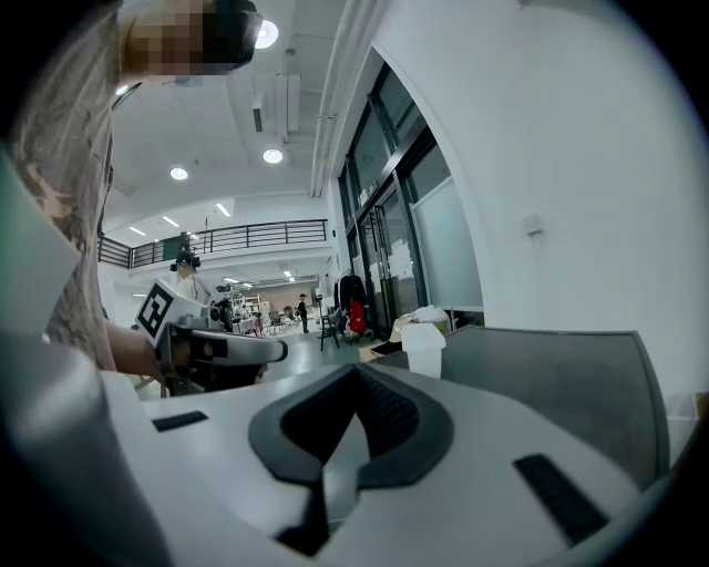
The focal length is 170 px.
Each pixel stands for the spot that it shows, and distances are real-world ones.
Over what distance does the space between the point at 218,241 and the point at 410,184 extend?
18.410ft

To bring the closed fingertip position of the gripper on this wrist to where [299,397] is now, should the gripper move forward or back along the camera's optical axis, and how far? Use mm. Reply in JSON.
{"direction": "back", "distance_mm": 44}

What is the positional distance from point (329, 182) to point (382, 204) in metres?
2.822

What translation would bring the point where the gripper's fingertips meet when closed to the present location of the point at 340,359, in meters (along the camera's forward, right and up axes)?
(2.471, -0.218, -1.204)

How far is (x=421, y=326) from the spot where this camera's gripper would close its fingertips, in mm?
349

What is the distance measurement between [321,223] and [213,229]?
3650 millimetres

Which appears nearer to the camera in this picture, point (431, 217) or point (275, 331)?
point (431, 217)

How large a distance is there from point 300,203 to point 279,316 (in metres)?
3.831

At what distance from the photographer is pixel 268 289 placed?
206.32 inches

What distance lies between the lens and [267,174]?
4.251 metres

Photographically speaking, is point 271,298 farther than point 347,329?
Yes

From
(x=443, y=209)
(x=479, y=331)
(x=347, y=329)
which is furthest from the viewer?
(x=347, y=329)

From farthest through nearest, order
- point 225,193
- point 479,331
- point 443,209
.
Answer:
point 225,193
point 443,209
point 479,331

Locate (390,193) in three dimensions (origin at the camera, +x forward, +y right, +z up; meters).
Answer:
(2.266, 0.533, 1.320)

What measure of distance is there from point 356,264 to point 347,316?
127.3 cm

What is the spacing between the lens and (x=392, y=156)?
189.2 cm

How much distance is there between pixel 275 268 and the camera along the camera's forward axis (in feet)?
17.102

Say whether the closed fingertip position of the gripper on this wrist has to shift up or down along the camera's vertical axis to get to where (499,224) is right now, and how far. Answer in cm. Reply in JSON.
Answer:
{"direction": "up", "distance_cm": 37.4}

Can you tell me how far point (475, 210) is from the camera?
2.763 feet

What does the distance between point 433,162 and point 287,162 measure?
14.422 ft

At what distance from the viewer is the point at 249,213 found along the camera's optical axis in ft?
15.615

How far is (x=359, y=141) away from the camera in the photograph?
125.60 inches

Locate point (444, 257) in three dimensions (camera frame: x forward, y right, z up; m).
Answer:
(1.559, 0.914, 0.253)

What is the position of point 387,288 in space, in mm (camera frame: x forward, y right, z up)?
(2661, 529, -98)

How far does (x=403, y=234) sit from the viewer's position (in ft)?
7.070

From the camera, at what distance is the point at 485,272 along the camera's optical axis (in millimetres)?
849

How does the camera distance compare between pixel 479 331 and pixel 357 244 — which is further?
pixel 357 244
